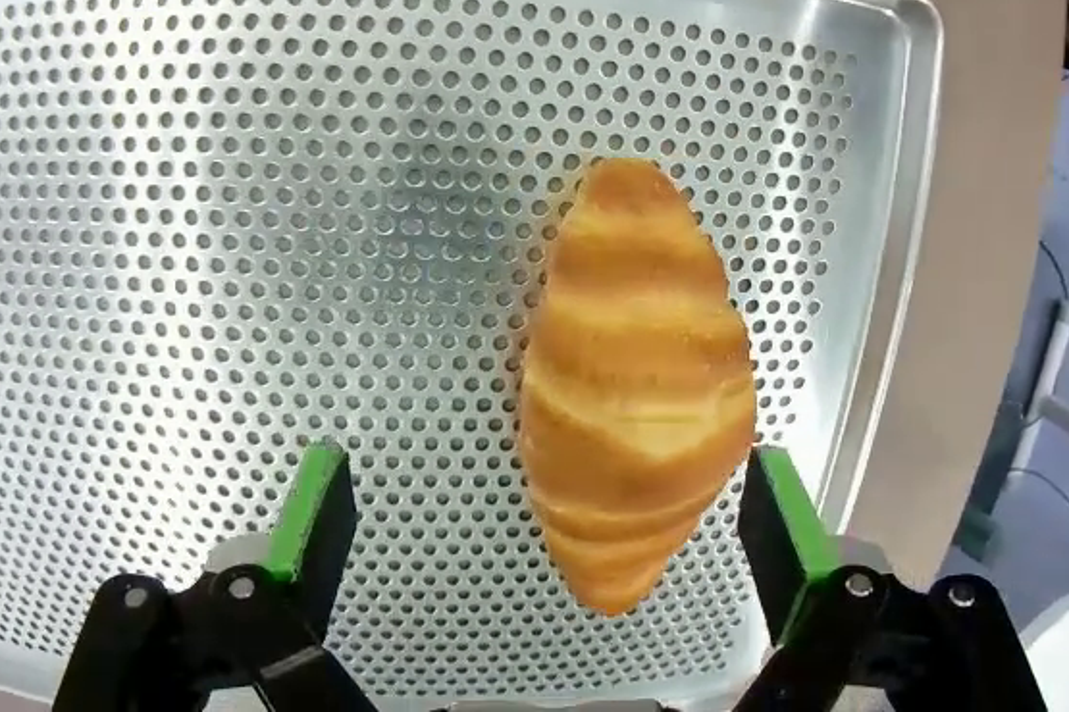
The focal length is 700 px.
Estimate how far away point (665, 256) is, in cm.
17.4
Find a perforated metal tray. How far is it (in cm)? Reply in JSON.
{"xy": [260, 149], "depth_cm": 18.5}
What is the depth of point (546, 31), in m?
0.19
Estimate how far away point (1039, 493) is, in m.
1.47
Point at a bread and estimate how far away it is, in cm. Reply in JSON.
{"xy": [636, 395], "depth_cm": 17.0}
